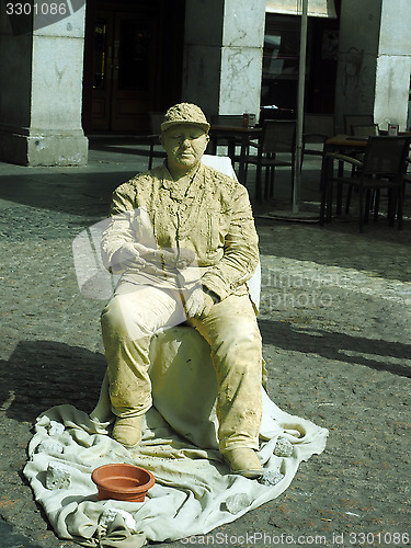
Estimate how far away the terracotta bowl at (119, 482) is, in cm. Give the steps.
Opposite edges: (91, 477), (154, 482)
True span ≈ 26.2 cm
Span in the image = sqrt((154 - 91)^2 + (482 - 477)^2) = 63 px
Focal length ≈ 990 px
Distance = focal length * true span / span in the image = 990 * 26.2 / 63 = 411.7 cm
